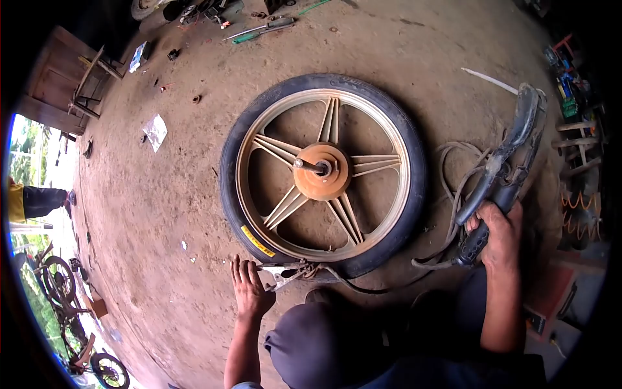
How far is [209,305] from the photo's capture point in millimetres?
584

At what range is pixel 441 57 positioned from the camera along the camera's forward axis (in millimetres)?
552

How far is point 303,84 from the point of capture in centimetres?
51.3

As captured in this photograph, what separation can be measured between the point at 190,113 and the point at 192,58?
331mm

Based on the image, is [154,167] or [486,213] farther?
[154,167]

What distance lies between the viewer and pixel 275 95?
0.520 meters

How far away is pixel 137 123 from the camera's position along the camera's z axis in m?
0.654

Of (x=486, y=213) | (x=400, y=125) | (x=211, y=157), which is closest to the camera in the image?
(x=486, y=213)

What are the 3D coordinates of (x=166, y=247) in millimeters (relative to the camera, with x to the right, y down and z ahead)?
(-577, 226, 605)

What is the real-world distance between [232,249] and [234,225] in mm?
125

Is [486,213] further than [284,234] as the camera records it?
No

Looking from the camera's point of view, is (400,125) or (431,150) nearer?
(400,125)

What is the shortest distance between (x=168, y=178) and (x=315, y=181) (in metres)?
0.574

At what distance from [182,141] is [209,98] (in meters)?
0.190

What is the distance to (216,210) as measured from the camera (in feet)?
1.939

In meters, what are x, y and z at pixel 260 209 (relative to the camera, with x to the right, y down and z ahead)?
(-0.155, 0.058, 0.574)

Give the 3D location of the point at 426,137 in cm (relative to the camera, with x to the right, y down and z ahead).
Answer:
(36.1, -16.9, 55.2)

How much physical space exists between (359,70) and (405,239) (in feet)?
1.809

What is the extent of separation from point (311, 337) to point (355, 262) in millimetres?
328

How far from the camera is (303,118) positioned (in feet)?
1.907

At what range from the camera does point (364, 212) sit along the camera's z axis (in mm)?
552

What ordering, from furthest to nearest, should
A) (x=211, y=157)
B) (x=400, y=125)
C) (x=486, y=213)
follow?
1. (x=211, y=157)
2. (x=400, y=125)
3. (x=486, y=213)

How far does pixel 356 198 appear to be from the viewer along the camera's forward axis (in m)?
0.556
